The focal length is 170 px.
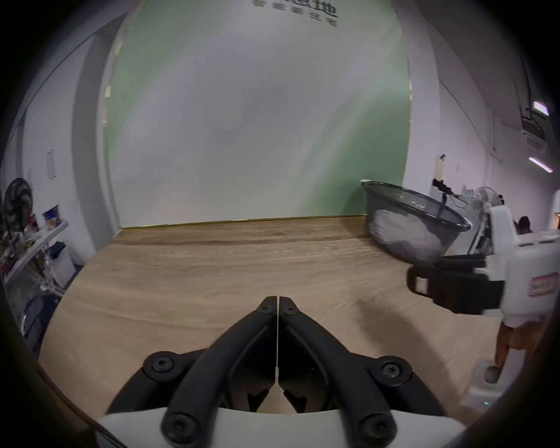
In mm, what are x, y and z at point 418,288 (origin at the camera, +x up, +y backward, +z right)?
(-143, -273, 314)

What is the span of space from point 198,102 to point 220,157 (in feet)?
0.553

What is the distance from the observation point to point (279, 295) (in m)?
0.266

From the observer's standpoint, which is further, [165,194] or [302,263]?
[165,194]

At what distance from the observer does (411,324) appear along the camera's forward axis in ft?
0.642

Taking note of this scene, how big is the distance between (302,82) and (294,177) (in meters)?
0.298

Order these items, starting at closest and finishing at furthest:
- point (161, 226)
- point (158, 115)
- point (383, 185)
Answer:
1. point (158, 115)
2. point (161, 226)
3. point (383, 185)

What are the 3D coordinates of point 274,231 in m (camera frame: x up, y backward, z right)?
(-0.019, -0.464, -0.015)

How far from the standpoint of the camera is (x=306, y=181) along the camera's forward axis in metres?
0.508

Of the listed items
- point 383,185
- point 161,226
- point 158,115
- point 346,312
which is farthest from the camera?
point 383,185

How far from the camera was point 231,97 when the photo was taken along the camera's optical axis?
34.1 cm

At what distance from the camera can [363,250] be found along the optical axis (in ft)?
1.332

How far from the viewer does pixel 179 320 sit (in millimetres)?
193

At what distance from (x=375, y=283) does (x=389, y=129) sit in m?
0.590

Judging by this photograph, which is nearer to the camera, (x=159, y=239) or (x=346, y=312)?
(x=346, y=312)

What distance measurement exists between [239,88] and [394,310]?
2.019 feet

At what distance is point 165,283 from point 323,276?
307mm

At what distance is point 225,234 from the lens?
16.81 inches

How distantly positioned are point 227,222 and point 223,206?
2.10 inches

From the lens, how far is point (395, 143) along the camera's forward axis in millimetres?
531

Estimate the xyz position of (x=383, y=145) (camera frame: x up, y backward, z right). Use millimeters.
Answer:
(312, -522, 407)

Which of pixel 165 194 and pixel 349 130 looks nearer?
pixel 165 194

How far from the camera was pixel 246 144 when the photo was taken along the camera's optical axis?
0.412m
